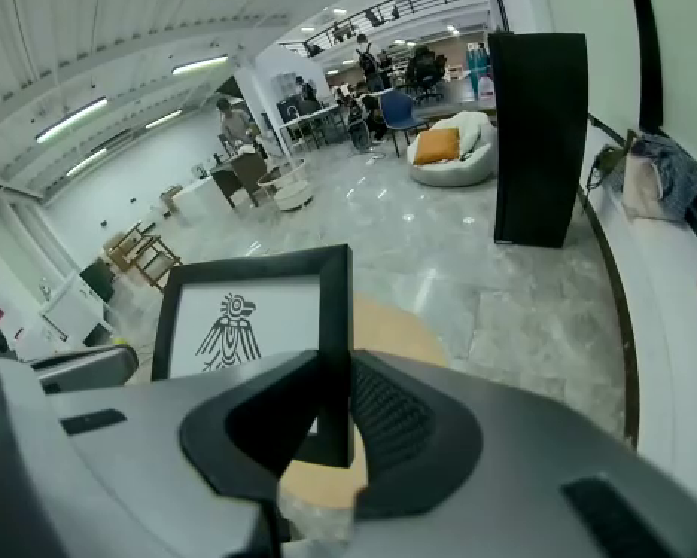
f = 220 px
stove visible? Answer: No.
Tell me the distance from the viewpoint to pixel x=387, y=46. In m, please. Leave out the unit. Answer: 3.47
Any black moulding in view? Answer: Yes.
